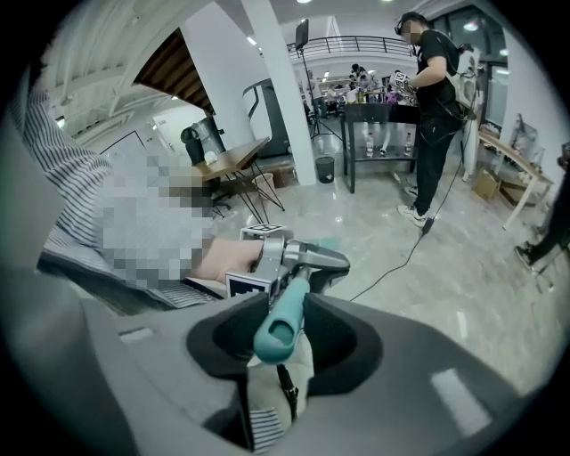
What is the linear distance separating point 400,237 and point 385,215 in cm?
25.7

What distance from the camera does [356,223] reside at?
1.07 m

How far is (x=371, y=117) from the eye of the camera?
2.468 feet

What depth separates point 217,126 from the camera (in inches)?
79.88

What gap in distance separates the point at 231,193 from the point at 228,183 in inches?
7.01

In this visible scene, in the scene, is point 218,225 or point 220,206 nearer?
point 218,225

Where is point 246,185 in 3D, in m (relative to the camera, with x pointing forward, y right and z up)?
(1.832, -0.573, 0.592)

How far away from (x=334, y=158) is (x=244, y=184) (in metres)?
1.25

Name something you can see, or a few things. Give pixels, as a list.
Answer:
- standing person [436,108]

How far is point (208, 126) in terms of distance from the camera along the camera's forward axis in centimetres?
212.7

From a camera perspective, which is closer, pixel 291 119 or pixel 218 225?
pixel 291 119

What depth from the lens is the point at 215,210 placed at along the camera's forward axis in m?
1.76

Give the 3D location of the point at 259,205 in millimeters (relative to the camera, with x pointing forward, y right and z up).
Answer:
(1600, -324, 264)

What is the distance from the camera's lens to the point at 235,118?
1.44m

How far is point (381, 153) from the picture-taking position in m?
1.06

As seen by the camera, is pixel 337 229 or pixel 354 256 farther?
pixel 337 229

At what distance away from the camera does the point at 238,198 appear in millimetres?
1896

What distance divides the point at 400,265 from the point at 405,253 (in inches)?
4.70
